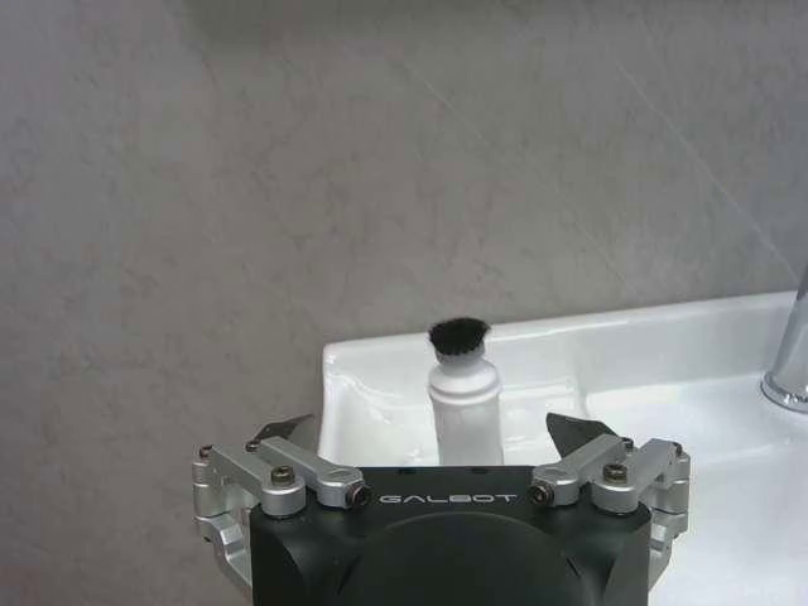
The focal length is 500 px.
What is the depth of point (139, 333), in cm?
43.0
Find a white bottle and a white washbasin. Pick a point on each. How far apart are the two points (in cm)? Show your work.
White bottle: at (463, 384), depth ≈ 25.5 cm
White washbasin: at (672, 371), depth ≈ 44.4 cm
Gap in the image plane ≈ 21.0 cm
Depth gap = 44.4 - 25.5 = 18.9 cm
Total distance = sqrt(gap in the image plane^2 + depth gap^2) = sqrt(21.0^2 + 18.9^2) = 28.3 cm
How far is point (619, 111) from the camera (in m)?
0.385
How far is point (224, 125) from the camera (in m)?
0.371
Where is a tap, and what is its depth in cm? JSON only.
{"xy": [784, 384], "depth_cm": 41.0}
